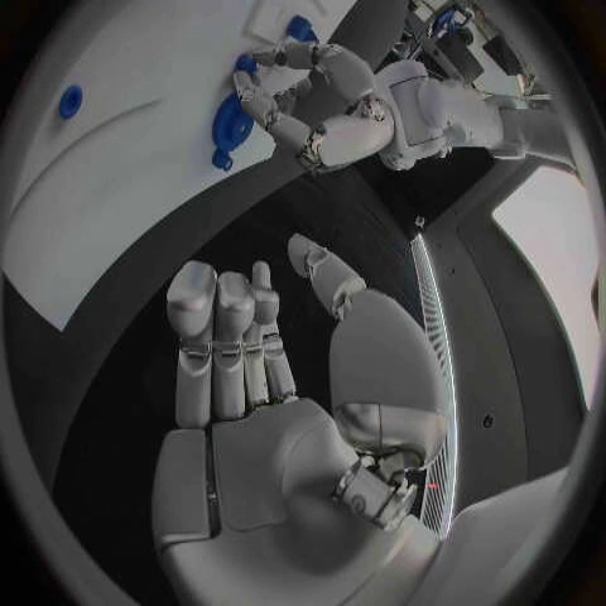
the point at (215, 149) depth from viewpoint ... 0.15m
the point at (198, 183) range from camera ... 0.17m
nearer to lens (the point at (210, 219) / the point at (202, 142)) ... The point at (202, 142)
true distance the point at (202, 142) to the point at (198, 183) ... 0.05m
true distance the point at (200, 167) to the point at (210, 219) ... 0.11m
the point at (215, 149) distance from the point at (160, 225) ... 0.10m
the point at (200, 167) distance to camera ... 0.15m
